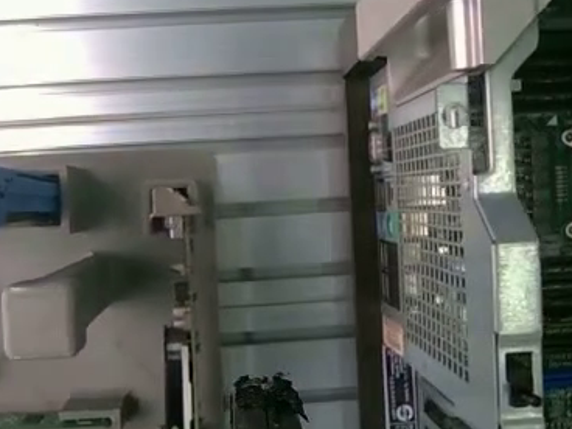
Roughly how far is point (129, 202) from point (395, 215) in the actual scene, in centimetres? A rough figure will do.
16 centimetres.

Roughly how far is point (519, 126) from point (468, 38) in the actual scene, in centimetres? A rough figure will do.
17 centimetres.

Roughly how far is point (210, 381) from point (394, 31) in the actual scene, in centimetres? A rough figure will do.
22 centimetres.

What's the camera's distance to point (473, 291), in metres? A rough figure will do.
0.24 metres.

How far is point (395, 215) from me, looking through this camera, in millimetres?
334 millimetres.

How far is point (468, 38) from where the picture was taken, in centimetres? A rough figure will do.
22 centimetres.

